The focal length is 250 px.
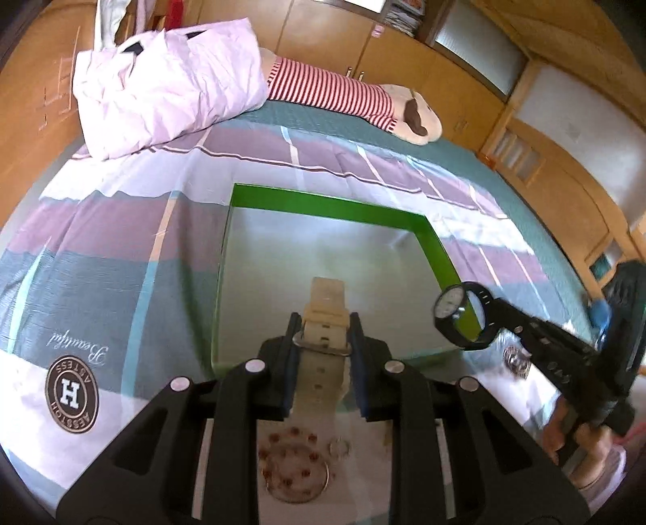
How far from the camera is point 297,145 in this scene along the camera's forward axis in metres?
0.54

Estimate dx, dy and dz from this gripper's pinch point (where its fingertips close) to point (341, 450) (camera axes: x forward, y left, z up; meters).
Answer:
(0.050, -0.018, -0.146)

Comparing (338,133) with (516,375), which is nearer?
(516,375)

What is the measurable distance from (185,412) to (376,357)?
6.9 centimetres

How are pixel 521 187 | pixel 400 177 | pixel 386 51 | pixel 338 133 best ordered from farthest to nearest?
pixel 521 187
pixel 386 51
pixel 338 133
pixel 400 177

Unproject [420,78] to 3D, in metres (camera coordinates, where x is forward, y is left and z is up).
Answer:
(0.976, -0.507, 0.929)

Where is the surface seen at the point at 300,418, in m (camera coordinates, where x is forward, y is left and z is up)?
(0.193, 0.021, -0.149)

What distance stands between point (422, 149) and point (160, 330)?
102.0 centimetres

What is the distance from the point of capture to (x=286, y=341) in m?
0.10

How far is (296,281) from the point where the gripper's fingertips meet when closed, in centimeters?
16.8

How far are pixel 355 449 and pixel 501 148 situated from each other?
1.83 metres

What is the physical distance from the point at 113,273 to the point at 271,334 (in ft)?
0.67

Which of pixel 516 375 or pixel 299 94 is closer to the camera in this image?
pixel 516 375

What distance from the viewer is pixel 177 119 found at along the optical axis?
1.277ft

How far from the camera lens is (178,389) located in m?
0.06

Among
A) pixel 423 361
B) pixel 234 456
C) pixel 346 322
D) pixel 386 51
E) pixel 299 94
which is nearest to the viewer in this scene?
pixel 234 456

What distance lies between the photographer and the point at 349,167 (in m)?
0.54

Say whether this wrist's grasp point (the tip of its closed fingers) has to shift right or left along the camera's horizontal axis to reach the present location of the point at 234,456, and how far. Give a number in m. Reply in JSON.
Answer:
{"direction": "left", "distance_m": 0.021}

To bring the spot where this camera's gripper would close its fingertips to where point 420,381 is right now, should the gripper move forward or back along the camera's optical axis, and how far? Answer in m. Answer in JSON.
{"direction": "back", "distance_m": 0.061}

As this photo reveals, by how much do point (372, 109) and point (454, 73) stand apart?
27.17 inches

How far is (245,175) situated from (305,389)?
1.280 ft

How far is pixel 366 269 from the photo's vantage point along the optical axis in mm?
343

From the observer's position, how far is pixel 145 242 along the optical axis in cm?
25.3

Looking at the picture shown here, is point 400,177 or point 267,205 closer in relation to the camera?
point 267,205

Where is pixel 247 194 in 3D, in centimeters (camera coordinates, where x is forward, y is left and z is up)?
(27.8, 8.9, 7.4)

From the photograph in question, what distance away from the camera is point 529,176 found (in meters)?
1.05

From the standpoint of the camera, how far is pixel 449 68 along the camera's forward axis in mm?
928
